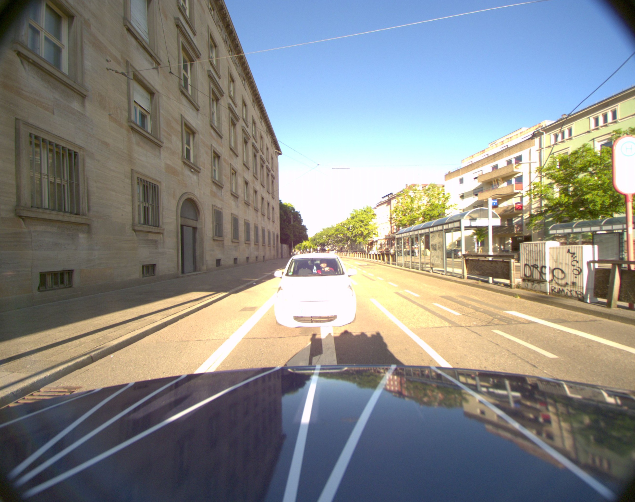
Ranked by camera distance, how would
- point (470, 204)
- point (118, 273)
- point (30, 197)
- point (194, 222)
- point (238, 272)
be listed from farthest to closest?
point (470, 204)
point (238, 272)
point (194, 222)
point (118, 273)
point (30, 197)

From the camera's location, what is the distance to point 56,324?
4976mm

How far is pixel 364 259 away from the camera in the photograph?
30.8 metres

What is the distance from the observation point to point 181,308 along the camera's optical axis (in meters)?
6.50

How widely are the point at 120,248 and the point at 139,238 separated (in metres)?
0.97

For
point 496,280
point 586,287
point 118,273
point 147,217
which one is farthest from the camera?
point 147,217

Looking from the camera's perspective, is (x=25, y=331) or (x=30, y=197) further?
(x=30, y=197)

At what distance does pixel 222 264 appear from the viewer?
16938 millimetres

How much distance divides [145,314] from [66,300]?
289 cm

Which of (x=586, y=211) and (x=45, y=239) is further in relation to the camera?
(x=586, y=211)

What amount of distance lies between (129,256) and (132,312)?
3.92 m

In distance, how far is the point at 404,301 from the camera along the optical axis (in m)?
6.98

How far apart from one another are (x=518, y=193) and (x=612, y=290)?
34.9 m

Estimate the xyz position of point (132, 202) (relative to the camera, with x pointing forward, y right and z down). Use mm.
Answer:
(8859, -7398, -2028)

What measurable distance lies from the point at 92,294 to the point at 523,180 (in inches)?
1697

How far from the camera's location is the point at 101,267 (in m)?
7.58

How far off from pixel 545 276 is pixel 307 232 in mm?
65522

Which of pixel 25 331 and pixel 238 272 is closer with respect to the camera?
pixel 25 331

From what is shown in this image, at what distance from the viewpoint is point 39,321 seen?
513cm

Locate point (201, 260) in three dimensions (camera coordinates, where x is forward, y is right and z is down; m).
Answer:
(14.10, -7.43, 0.46)

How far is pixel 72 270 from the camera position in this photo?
6.71m

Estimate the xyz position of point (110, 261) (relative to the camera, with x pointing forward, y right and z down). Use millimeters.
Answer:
(7909, -7402, 273)

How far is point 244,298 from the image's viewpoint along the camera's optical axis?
8209 mm
